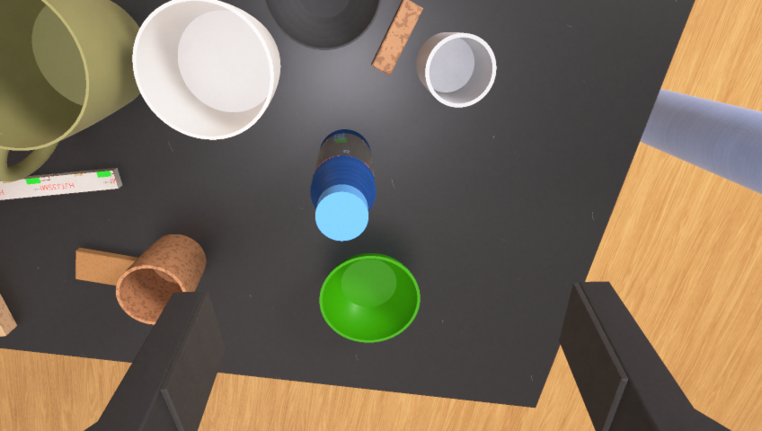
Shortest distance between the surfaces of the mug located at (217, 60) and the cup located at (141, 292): 108 millimetres
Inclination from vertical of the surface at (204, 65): 90 degrees
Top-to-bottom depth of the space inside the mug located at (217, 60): 63 millimetres
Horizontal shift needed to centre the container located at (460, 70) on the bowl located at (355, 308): 199 millimetres
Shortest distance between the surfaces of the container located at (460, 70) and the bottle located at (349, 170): 62 millimetres
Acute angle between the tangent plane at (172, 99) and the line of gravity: 4 degrees
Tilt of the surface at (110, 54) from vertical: 3 degrees
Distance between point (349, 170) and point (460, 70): 136 millimetres
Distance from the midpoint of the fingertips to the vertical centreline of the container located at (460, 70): 79 millimetres
